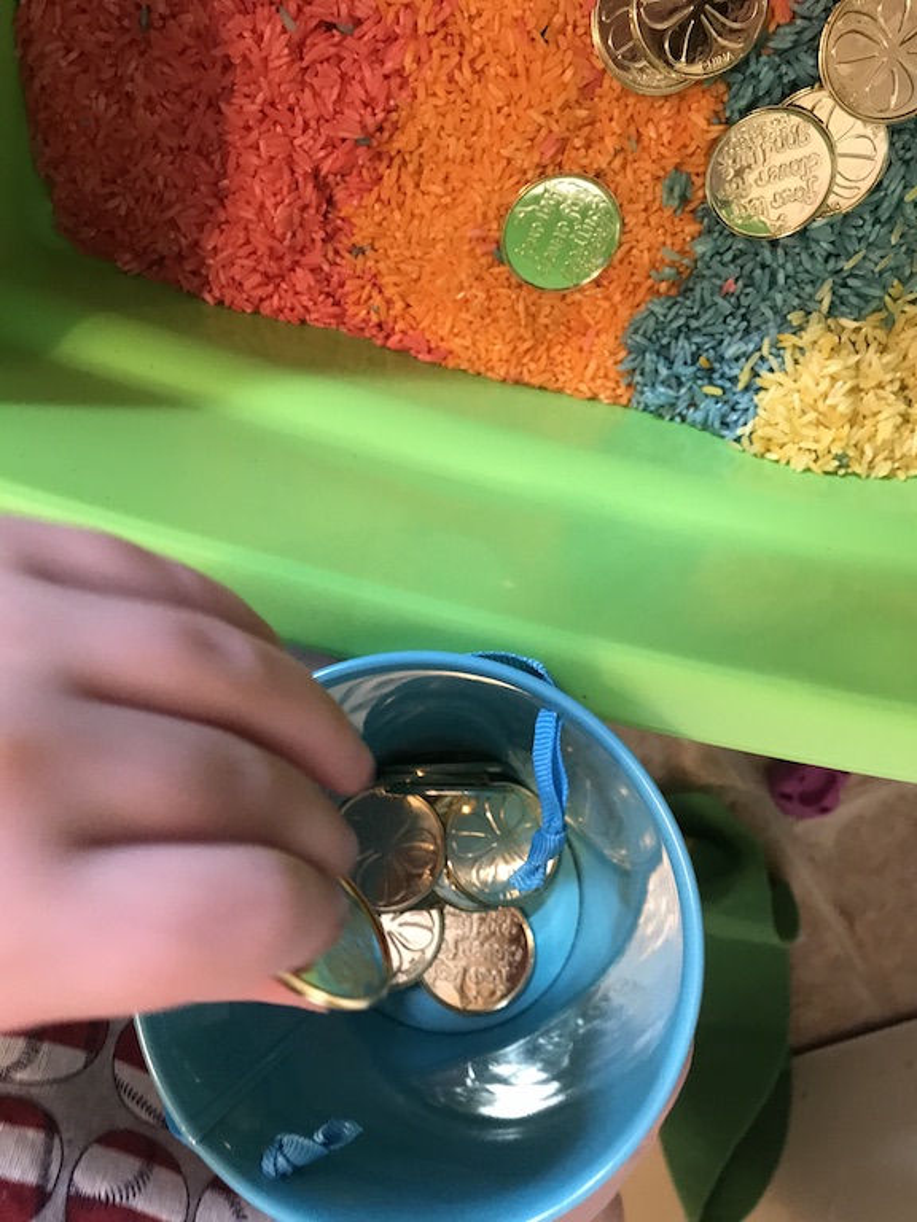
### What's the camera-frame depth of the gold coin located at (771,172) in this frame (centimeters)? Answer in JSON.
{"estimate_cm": 42.6}

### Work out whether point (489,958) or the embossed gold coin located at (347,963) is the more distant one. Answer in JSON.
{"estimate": "point (489,958)"}

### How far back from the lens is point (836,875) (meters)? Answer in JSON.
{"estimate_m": 0.536}

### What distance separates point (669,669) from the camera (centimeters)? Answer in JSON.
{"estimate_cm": 35.9}

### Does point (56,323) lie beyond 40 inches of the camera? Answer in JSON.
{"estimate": false}

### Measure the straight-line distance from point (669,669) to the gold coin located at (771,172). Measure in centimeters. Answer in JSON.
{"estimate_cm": 16.1}

